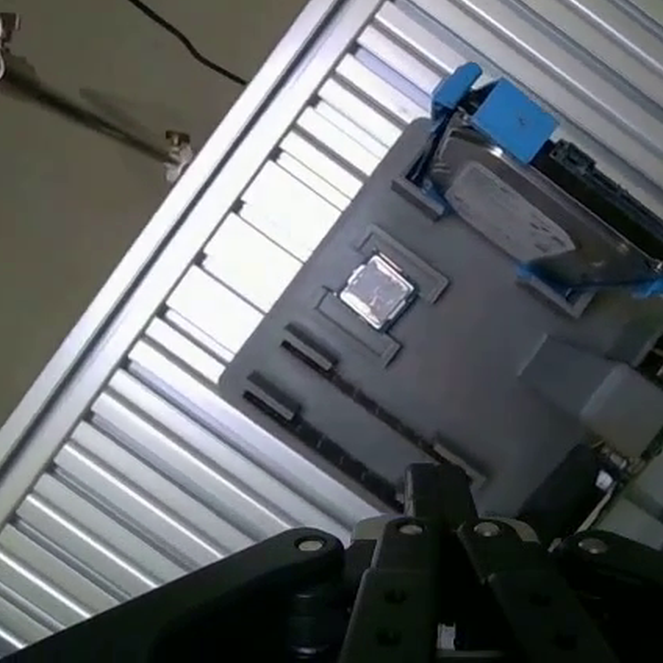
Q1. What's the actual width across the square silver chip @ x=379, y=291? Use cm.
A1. 3.7 centimetres

